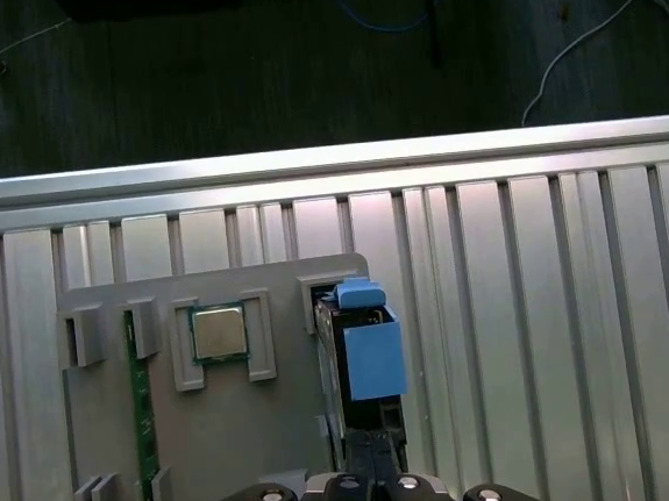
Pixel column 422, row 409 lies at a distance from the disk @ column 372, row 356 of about 18.2 cm.
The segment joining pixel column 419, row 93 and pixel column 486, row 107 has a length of 17.4 cm.
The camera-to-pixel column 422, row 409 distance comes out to 32.3 cm.
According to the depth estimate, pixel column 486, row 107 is 114.6 cm from the camera.
